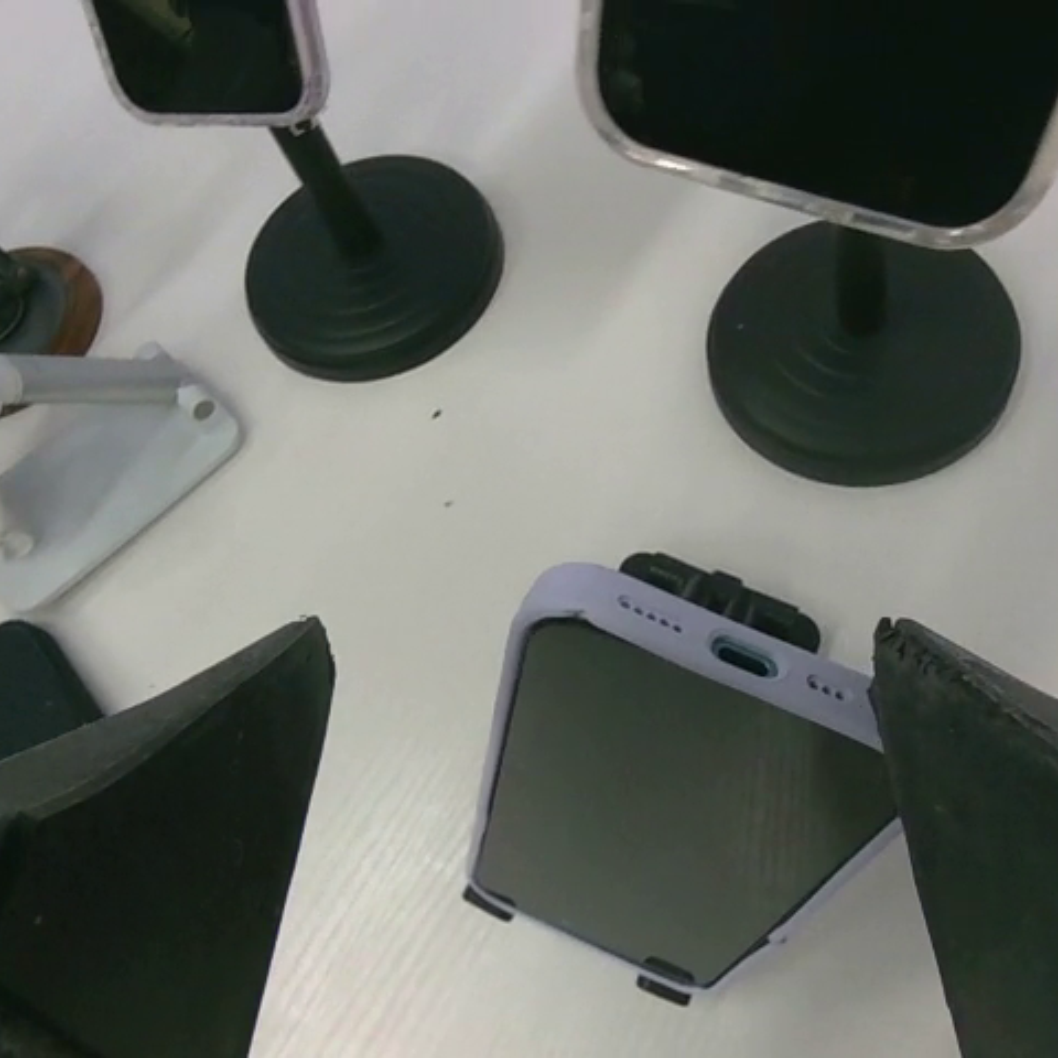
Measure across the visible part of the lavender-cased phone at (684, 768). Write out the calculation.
Physical size ≈ 11.3 cm
Edges: (596, 946), (770, 597)
Size in pixels = √((770 − 596)² + (946 − 597)²) = 390 px
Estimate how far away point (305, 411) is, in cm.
38.7
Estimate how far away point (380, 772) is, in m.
0.318
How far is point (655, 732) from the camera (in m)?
0.178
